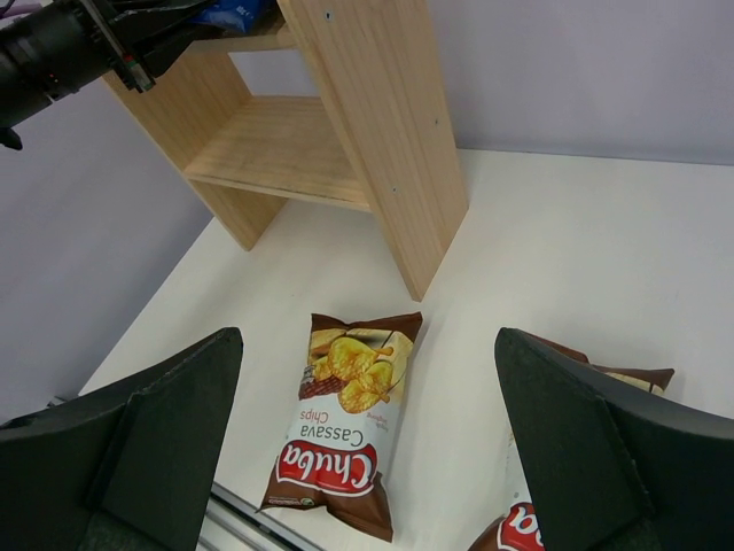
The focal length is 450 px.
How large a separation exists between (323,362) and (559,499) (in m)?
0.515

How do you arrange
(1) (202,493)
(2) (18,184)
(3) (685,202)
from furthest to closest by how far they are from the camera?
(2) (18,184), (3) (685,202), (1) (202,493)

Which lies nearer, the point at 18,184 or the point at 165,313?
the point at 18,184

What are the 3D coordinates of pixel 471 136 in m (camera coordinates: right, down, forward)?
(0.191, -0.274, 0.851)

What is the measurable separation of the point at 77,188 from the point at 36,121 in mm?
120

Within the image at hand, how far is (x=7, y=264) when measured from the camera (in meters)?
0.719

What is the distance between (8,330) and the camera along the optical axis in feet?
2.433

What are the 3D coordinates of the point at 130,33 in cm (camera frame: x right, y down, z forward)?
(-18.7, -19.1, 34.4)

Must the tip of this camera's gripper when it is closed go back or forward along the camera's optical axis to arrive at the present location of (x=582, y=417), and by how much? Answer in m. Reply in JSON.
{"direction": "back", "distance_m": 0.059}

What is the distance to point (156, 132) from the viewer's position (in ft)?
2.220

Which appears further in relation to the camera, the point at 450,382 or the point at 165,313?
the point at 165,313

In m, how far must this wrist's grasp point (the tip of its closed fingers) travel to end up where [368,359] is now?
0.438

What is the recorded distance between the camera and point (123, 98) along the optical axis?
62.2cm

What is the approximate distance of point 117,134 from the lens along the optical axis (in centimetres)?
81.8

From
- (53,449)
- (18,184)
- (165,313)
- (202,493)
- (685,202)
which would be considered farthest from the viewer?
(165,313)

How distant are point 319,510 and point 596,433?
1.835ft

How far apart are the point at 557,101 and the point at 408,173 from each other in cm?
32.7

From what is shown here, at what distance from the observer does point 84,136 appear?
0.772 meters

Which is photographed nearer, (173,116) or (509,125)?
(173,116)

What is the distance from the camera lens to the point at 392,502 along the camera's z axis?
54.4cm

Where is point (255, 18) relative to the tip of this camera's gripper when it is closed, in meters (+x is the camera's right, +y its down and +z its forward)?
(-0.096, -0.238, 0.223)

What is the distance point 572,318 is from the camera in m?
0.605

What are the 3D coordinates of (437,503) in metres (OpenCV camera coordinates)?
(0.078, 0.263, 0.528)

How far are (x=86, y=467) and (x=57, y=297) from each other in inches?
35.05

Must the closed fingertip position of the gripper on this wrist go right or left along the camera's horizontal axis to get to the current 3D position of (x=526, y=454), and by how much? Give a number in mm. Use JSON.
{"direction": "right", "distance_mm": 44}

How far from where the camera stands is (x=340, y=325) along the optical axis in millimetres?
643

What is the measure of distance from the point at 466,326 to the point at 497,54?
425mm
